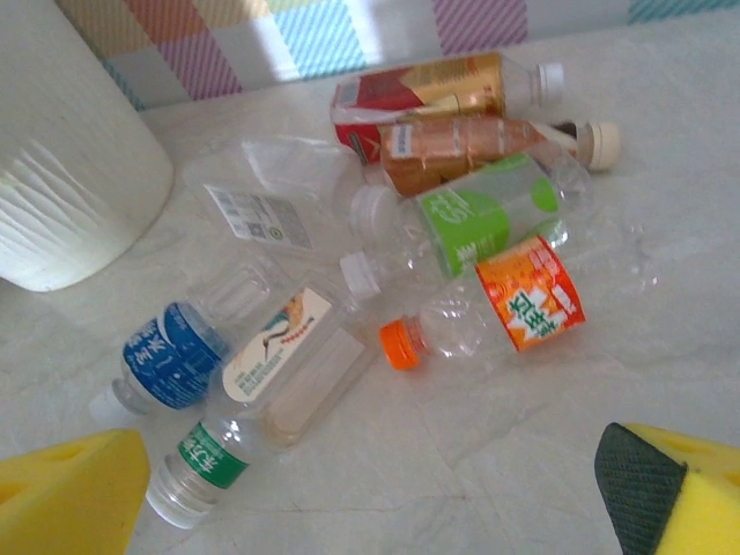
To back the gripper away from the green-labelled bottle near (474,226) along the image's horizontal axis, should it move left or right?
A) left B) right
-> A)
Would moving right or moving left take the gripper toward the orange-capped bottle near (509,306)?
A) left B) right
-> B)
